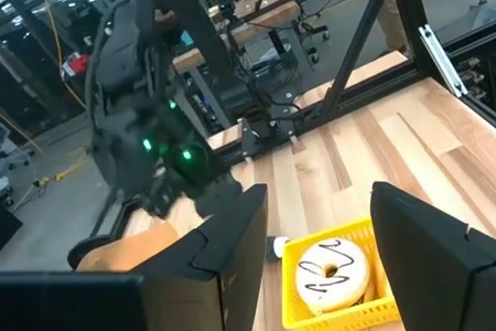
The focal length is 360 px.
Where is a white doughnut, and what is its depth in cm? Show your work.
Position in the image: (334, 265)
Opposite edges: (297, 286), (368, 263)
Size in the image = sqrt((368 - 297)^2 + (286 - 263)^2) = 75 px
Real size ≈ 8.1 cm
Depth = focal length * real size / size in the image = 360 * 8.1 / 75 = 38.9 cm
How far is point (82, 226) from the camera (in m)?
2.707
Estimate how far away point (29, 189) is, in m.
3.847
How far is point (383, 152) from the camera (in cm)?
61.2
